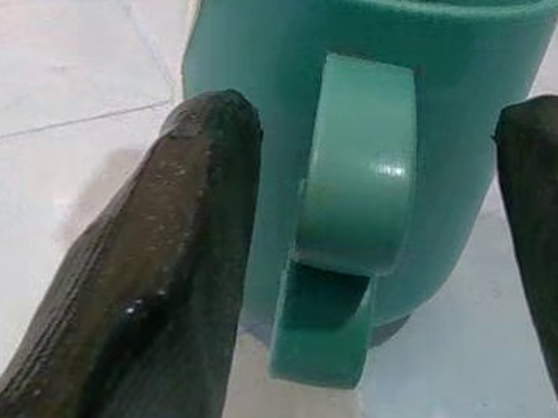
Operator: Depth comparison between the teal mug and the handle seen at <355, 209>: which is farther?
Robot: the teal mug
Operator: Teleop here, how wide is the handle seen at <355, 209> so I can set the jaws, in meters?
Robot: Maybe 0.014 m.
Operator: how long is the handle seen at <355, 209>
(in meters)
Robot: About 0.049 m.
